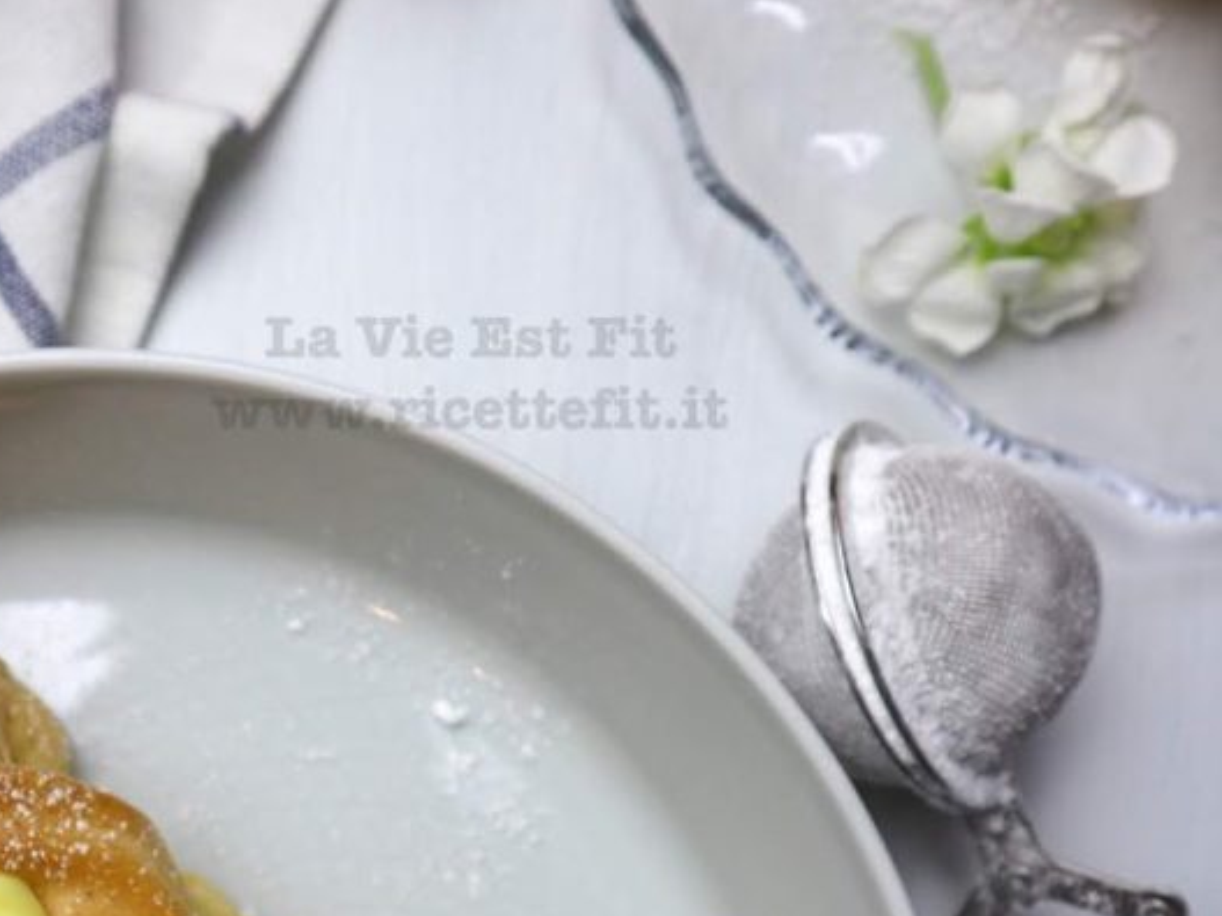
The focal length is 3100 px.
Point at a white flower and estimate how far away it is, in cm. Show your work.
Position in the image: (1028, 205)
Endpoints: (917, 332), (1128, 47)
Span in the image = √((1128 − 917)² + (332 − 47)²) = 355 px
Real span ≈ 4.9 cm
Depth = focal length × real span / span in the image = 3100 × 4.9 / 355 = 42.8 cm
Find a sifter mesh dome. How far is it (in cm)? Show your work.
Position in the image: (935, 613)
Endpoints: (759, 557), (1088, 659)
Span in the image = √((1088 − 759)² + (659 − 557)²) = 344 px
Real span ≈ 4.6 cm
Depth = focal length × real span / span in the image = 3100 × 4.6 / 344 = 41.5 cm
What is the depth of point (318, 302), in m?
0.439
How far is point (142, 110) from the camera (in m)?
0.434
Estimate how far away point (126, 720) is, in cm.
43.1
